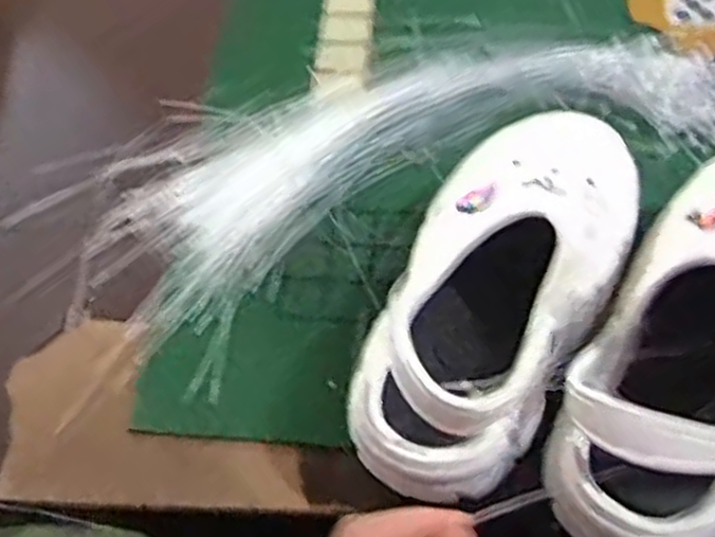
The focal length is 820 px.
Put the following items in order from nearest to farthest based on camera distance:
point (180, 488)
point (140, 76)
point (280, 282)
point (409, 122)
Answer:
point (180, 488)
point (280, 282)
point (409, 122)
point (140, 76)

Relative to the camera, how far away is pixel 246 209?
0.557 metres

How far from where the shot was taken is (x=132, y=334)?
1.694 ft

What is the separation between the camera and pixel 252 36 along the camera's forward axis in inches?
26.19

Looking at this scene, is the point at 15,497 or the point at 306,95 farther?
the point at 306,95

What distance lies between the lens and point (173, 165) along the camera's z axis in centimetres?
58.0

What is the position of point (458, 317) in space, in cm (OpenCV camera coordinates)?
(5.9, 2.9, 48.2)

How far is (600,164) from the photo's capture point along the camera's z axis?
482 millimetres

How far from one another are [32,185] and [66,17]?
0.175m

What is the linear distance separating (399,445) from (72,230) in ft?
0.932

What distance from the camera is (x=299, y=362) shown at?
1.678 feet

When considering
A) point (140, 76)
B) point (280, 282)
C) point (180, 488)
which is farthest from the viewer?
point (140, 76)

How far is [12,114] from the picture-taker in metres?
0.610

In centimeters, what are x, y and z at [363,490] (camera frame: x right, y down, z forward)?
(0.3, 12.8, 47.0)

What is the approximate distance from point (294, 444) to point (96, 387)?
5.13 inches

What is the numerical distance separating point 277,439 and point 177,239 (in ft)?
0.501

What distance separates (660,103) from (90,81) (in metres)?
0.428

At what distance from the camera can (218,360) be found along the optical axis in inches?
19.96

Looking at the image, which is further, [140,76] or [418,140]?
[140,76]

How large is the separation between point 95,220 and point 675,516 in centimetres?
40.0

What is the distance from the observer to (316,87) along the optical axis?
61.7 centimetres

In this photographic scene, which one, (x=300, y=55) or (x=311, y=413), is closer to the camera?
(x=311, y=413)

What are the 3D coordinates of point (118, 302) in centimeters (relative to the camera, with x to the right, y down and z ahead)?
(-15.6, 2.2, 52.8)
